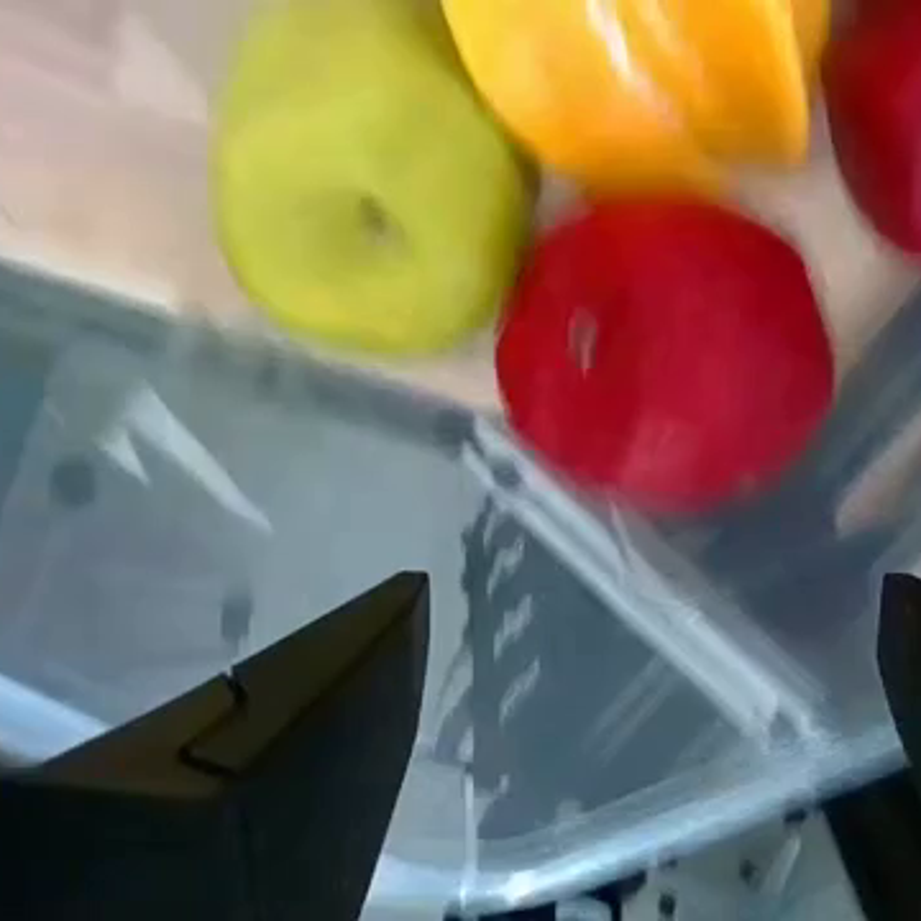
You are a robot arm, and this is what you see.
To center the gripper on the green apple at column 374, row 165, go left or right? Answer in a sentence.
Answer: To reach the green apple at column 374, row 165, the hand has to go left.
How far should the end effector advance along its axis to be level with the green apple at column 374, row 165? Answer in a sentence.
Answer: The along-axis distance from the fingertips to the green apple at column 374, row 165 works out to 6.0 cm.
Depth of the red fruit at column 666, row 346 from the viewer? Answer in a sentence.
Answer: The camera depth at the red fruit at column 666, row 346 is 15.3 cm.
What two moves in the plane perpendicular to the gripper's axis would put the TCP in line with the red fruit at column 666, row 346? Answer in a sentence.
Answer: The alignment correction needed for the red fruit at column 666, row 346 in the gripper frame is 0.6 cm right and 2.2 cm up.
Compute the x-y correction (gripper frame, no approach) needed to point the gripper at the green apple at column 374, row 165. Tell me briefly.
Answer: Move 4.7 cm left and 5.4 cm up.
